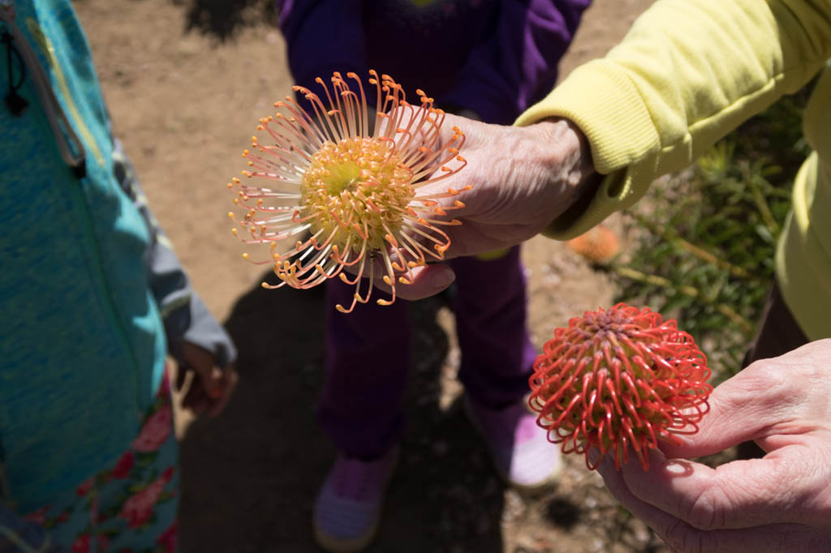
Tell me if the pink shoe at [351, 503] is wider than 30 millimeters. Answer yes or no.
yes
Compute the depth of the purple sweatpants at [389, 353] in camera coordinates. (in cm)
89.2 centimeters
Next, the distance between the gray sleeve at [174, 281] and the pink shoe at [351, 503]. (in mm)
313 millimeters
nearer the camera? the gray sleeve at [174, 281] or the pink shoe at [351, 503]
the gray sleeve
